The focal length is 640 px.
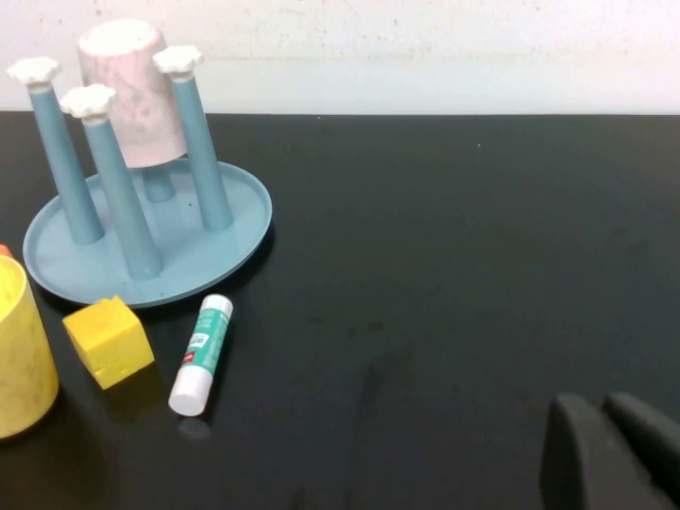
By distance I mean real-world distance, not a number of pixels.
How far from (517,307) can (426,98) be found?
0.852 feet

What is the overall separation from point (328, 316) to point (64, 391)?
6.10 inches

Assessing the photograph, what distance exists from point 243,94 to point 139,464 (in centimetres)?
36.4

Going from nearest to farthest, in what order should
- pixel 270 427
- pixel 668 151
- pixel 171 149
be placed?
1. pixel 270 427
2. pixel 171 149
3. pixel 668 151

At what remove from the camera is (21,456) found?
1.077 feet

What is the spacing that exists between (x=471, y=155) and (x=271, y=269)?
20.0cm

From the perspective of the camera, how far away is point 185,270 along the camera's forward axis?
0.423 metres

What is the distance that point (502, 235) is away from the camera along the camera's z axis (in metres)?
0.442

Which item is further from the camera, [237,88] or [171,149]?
[237,88]

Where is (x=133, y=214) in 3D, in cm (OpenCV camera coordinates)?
(-11.9, -2.9, 38.6)

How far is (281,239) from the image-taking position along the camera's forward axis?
1.472ft

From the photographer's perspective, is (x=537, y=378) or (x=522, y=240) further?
(x=522, y=240)

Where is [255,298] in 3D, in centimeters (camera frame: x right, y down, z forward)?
(-4.8, 2.2, 40.7)

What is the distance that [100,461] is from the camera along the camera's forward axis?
1.065ft

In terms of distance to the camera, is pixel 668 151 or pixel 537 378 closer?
pixel 537 378

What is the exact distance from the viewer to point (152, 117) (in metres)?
0.395

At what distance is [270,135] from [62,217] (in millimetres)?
184

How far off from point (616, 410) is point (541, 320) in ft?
0.950

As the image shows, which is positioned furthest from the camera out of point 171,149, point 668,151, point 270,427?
point 668,151

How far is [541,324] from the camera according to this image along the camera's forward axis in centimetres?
38.1

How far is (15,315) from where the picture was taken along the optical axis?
11.66 inches

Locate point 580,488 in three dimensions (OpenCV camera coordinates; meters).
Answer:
(0.032, 0.029, 0.085)

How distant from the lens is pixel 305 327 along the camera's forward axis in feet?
1.267
